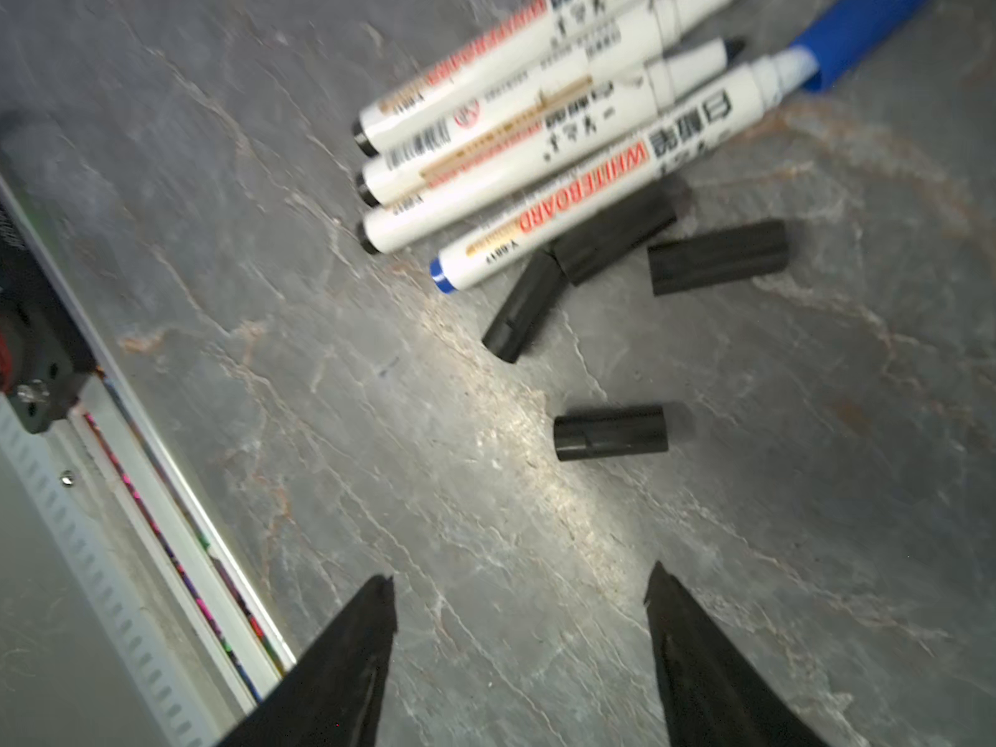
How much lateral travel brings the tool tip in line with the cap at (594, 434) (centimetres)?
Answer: right 2.4 centimetres
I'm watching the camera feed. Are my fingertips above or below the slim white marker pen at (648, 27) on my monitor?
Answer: below
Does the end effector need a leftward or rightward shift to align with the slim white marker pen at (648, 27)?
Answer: right
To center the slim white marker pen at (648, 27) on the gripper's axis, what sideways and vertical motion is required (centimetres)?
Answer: right 3.5 centimetres; up 11.1 centimetres
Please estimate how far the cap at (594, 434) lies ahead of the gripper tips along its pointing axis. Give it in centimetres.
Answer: 4.4 centimetres
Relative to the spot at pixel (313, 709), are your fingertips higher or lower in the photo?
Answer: higher
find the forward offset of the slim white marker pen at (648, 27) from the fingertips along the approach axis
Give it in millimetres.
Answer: 74 millimetres
